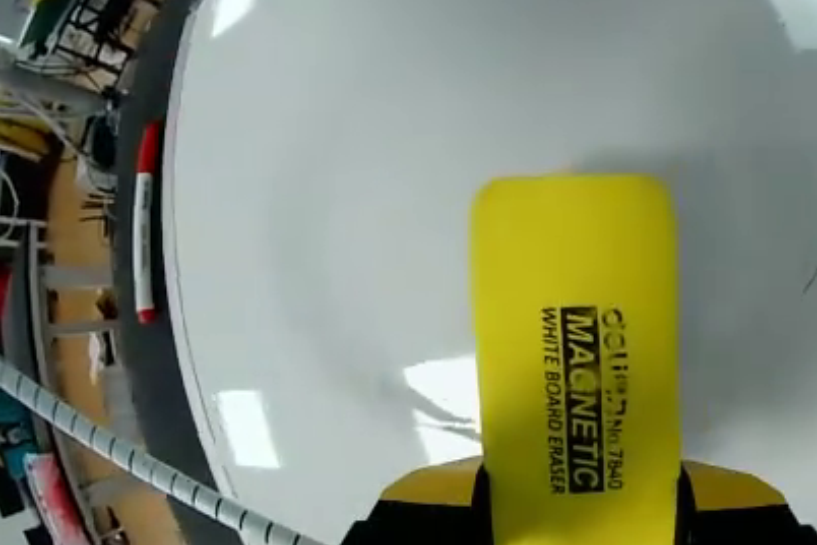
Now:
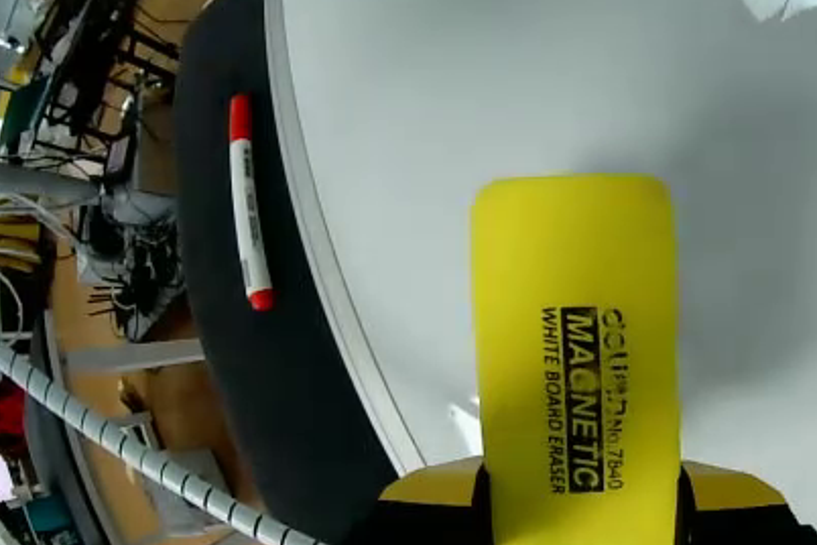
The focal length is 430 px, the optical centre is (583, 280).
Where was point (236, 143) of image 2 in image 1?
[142, 175]
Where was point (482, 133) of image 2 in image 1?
[262, 235]
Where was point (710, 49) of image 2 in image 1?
[459, 176]
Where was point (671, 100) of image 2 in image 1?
[399, 238]
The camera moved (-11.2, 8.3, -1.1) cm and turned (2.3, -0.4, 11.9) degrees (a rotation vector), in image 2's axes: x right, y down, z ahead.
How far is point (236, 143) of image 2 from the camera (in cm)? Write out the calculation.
Match in image 1: (142, 175)
Lens distortion: too large to triangulate
Estimated depth ~ 19.0 cm
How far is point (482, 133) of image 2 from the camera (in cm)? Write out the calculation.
Match in image 1: (262, 235)
Lens distortion: too large to triangulate
Estimated depth ~ 17.9 cm
